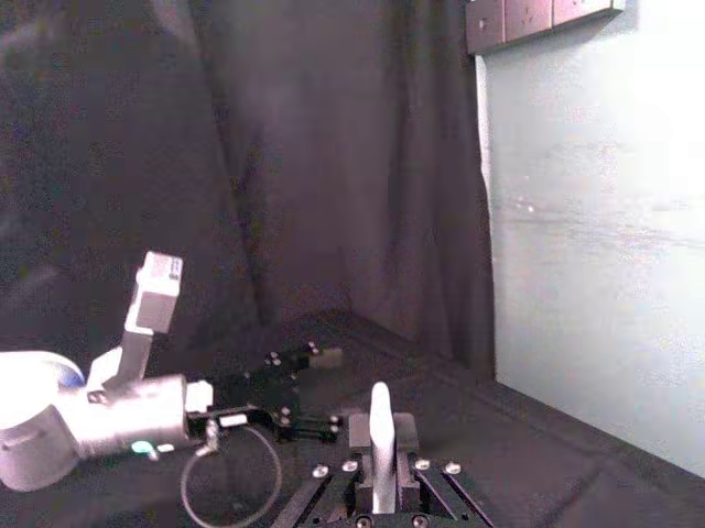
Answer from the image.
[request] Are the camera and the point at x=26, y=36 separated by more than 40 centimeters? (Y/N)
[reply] Y
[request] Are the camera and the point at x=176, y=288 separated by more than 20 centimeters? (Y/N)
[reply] Y
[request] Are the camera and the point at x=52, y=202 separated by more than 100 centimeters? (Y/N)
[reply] N
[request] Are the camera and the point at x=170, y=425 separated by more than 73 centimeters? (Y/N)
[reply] N
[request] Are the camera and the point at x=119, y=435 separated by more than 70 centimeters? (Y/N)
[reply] N
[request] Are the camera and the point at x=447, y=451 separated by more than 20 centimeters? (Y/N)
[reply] Y
